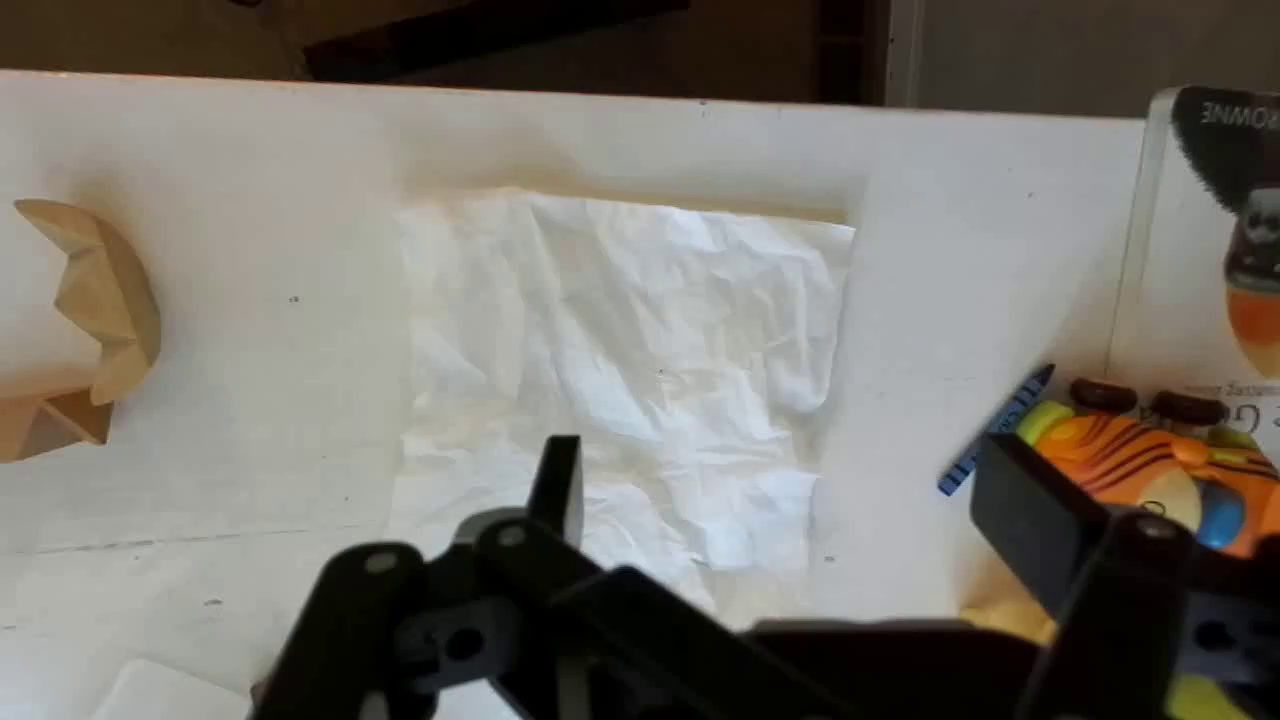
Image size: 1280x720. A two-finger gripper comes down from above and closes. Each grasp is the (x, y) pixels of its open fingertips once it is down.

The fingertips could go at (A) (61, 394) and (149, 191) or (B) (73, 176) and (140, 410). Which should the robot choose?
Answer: B

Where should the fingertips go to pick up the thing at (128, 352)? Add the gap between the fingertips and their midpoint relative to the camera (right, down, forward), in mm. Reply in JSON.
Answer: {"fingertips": [[47, 308], [182, 283]], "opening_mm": 47, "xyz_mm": [-200, -26, 277]}

